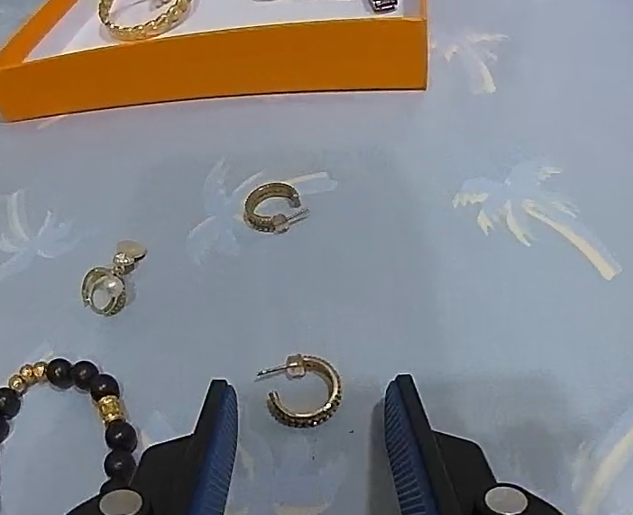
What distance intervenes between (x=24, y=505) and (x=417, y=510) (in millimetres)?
103

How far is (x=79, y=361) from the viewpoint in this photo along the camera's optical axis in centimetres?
14.9

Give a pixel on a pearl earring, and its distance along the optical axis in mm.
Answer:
[108, 285], 160 mm

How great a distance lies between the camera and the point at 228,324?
151mm

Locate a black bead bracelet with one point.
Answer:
(55, 428)

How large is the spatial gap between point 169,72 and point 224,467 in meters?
0.169

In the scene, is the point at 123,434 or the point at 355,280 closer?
the point at 123,434

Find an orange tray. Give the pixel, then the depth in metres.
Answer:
(215, 72), 0.214 metres

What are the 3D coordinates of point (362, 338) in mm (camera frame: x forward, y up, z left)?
(142, -21, -12)

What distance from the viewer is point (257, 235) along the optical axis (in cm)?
17.1

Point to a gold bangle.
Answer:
(150, 1)

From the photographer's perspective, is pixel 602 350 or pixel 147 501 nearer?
pixel 147 501

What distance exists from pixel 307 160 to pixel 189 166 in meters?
0.044

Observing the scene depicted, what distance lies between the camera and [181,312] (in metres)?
0.156

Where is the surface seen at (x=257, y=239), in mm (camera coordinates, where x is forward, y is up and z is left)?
(170, 6, 18)

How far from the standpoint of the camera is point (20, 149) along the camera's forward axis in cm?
22.9

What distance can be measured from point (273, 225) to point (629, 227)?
0.363 ft

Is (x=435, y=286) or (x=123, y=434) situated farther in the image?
(x=435, y=286)

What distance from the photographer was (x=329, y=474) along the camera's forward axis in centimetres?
12.0

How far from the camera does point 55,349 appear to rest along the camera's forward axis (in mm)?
153

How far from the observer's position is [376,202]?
173mm
